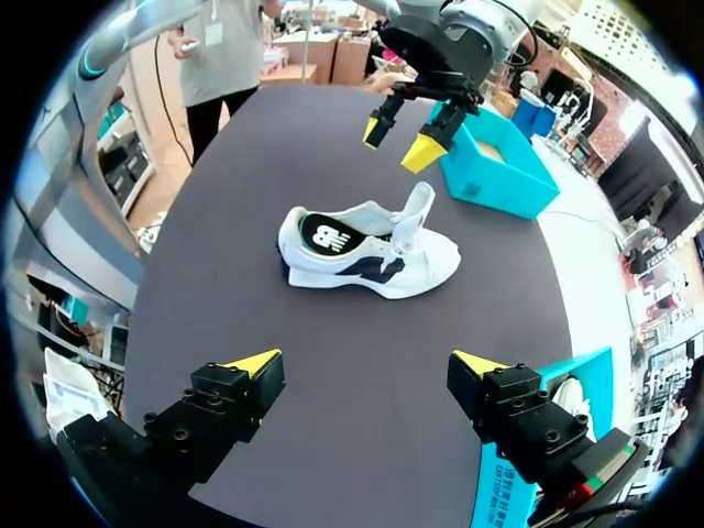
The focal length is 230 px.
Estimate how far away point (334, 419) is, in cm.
27.6
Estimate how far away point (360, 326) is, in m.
0.342
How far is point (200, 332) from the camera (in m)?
0.285
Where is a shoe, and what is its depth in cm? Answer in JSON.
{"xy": [363, 251], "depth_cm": 28.4}
